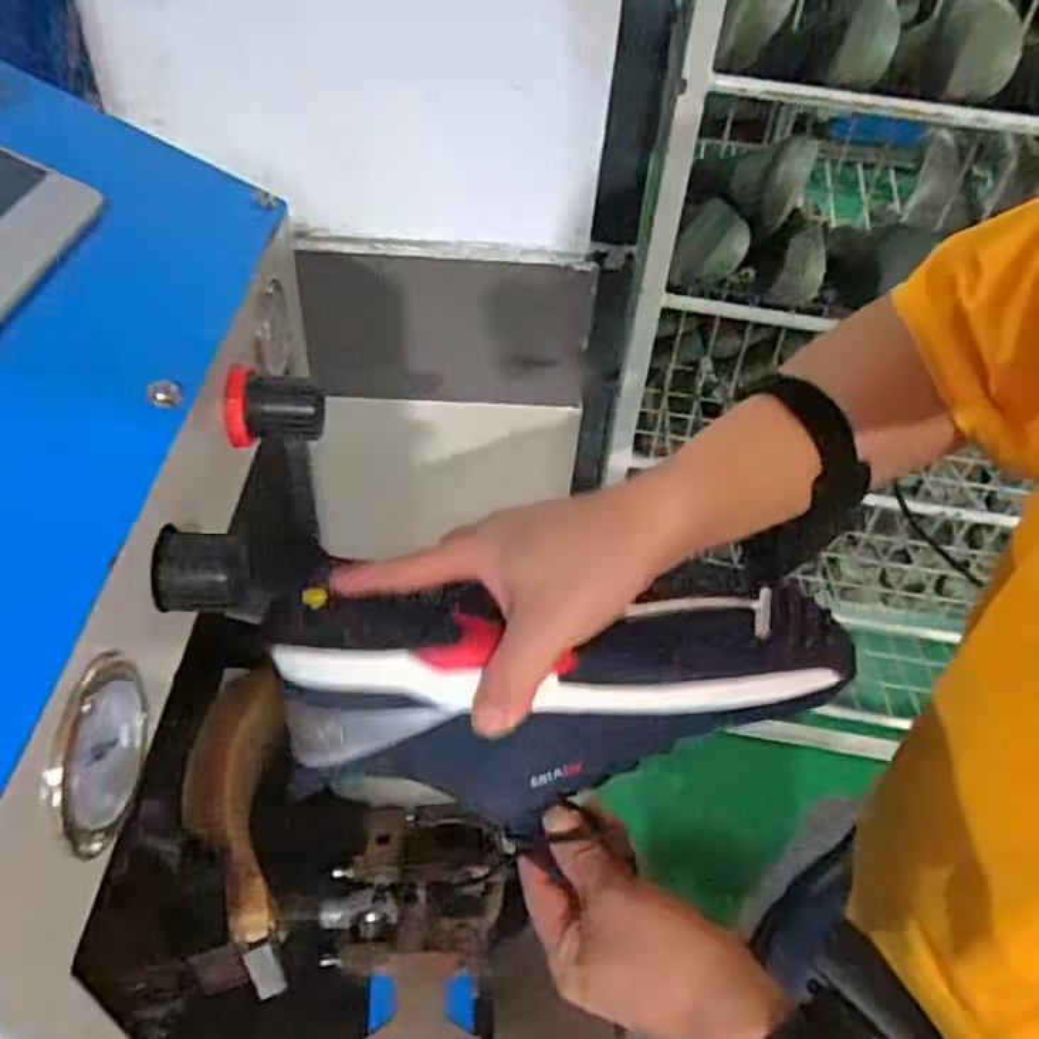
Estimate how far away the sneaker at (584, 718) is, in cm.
41.3
